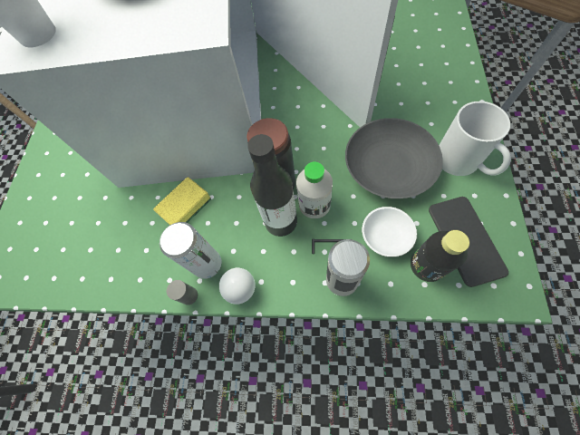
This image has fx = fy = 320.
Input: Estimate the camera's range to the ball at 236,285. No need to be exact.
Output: approximately 0.49 m
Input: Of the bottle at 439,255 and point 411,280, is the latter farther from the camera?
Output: yes
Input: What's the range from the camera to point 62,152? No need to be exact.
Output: approximately 0.69 m
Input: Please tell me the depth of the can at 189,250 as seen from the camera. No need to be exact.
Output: approximately 0.44 m
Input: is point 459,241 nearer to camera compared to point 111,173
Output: yes
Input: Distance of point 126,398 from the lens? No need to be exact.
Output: approximately 1.06 m
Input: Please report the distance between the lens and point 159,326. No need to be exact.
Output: approximately 1.15 m
